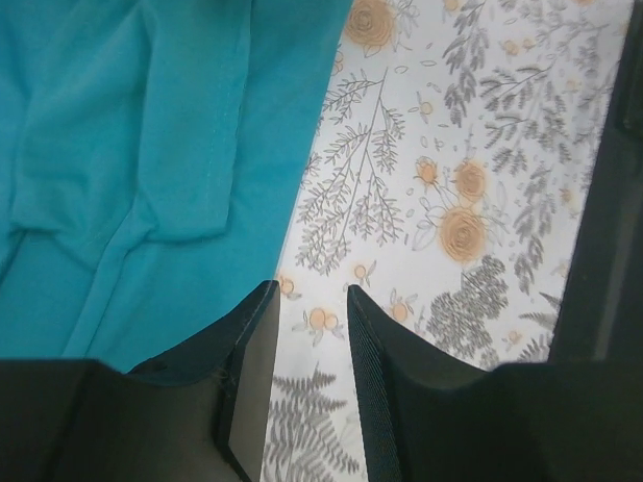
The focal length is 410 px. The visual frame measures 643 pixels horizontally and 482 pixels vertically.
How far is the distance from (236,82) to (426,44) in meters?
0.153

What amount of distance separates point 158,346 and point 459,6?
0.326m

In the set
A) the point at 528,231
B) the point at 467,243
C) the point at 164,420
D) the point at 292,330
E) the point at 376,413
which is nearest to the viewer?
the point at 164,420

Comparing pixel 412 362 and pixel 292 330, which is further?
pixel 292 330

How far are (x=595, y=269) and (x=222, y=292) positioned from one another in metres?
0.314

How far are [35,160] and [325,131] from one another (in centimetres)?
17.0

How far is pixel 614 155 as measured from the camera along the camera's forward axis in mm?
366

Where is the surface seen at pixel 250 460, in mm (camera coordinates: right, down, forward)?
(-15, 46, 85)

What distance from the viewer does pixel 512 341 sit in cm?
31.9

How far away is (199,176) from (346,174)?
98 mm

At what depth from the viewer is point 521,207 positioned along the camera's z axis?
32.9 centimetres

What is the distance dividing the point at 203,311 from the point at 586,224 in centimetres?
32.1

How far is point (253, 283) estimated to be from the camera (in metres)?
0.249

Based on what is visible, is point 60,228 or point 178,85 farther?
point 178,85

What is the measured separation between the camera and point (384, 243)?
287 mm

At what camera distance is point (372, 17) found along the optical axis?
292 mm

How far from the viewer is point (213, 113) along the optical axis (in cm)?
24.4

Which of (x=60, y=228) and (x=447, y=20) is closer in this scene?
(x=60, y=228)

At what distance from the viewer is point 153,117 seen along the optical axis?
0.225m

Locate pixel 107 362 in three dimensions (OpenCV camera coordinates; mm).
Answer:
(-118, 67, 221)

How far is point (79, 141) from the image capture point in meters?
0.216

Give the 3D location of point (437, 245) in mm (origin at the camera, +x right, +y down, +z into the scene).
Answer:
(85, 3, 301)

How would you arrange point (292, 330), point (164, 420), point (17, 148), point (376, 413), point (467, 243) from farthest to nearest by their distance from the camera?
point (467, 243)
point (292, 330)
point (17, 148)
point (376, 413)
point (164, 420)
